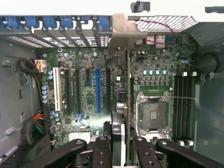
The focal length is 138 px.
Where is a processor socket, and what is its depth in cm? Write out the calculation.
Location: (154, 112)
Edge pixels: (135, 113), (170, 112)
Apparent span = sqrt((170 - 135)^2 + (113 - 112)^2) = 35 px
Real span ≈ 7.6 cm
Depth = focal length * real span / apparent span = 138 * 7.6 / 35 = 30.0 cm
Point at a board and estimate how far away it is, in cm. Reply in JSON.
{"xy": [87, 87], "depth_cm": 28.3}
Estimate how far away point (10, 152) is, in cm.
19.0
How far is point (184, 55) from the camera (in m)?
0.287
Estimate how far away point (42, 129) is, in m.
0.261
